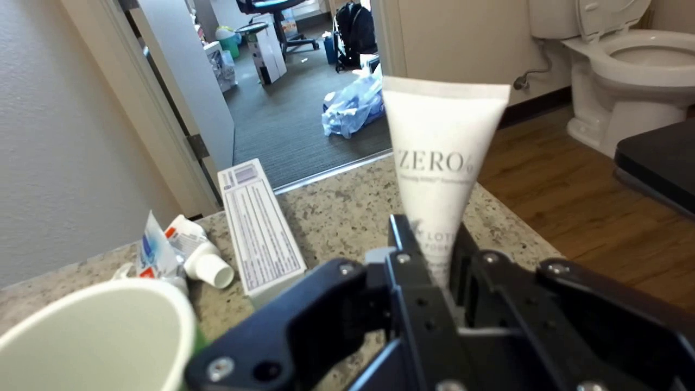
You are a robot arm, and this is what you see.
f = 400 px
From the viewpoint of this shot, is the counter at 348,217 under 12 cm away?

No

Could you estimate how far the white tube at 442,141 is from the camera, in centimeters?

14.2 cm

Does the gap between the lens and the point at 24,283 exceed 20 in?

No

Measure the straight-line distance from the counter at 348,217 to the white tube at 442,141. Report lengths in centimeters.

14.7 cm

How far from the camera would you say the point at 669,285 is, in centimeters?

116.3 cm

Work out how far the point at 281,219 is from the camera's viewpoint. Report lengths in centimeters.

24.4 cm

